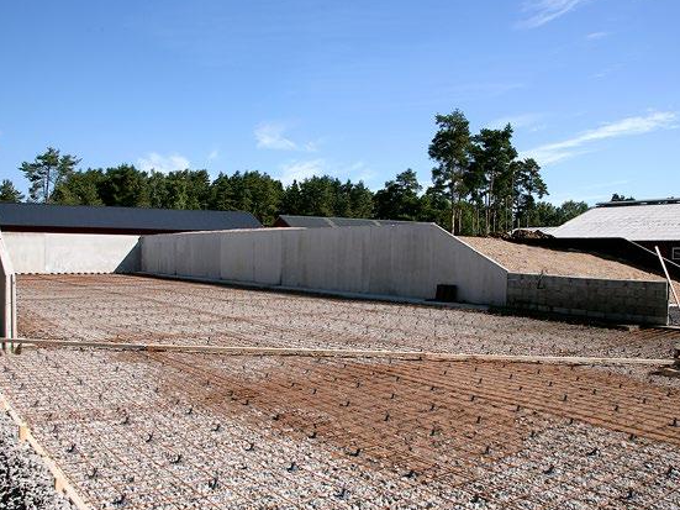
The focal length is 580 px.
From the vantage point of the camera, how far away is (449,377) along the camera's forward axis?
723 centimetres

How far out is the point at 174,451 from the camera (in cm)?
441

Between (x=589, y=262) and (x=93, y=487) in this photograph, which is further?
(x=589, y=262)

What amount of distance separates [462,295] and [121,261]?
23519 mm

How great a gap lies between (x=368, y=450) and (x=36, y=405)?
3353 mm

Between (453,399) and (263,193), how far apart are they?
6895 cm

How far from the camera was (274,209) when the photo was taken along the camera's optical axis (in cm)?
7377

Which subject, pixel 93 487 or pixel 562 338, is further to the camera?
pixel 562 338

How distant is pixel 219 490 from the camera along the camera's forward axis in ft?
12.1

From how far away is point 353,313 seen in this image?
47.2 ft

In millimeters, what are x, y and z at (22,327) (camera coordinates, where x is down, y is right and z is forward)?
(1373, -5968, 10900)

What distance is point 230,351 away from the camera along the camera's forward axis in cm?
860

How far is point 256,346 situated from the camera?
9.27m

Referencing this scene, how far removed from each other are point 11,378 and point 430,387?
15.9 ft

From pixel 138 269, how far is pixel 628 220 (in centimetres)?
2711

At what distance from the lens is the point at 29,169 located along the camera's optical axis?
258 ft

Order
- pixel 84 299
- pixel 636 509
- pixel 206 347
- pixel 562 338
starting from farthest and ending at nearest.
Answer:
1. pixel 84 299
2. pixel 562 338
3. pixel 206 347
4. pixel 636 509

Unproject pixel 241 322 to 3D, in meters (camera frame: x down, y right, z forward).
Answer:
(1.44, -2.09, 12.23)

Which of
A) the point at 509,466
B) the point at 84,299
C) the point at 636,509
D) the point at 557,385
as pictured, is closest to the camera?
the point at 636,509

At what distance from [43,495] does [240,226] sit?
4197cm

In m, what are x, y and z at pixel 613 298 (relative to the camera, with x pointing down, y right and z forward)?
(0.96, 6.10, 12.81)

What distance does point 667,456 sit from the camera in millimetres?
4432
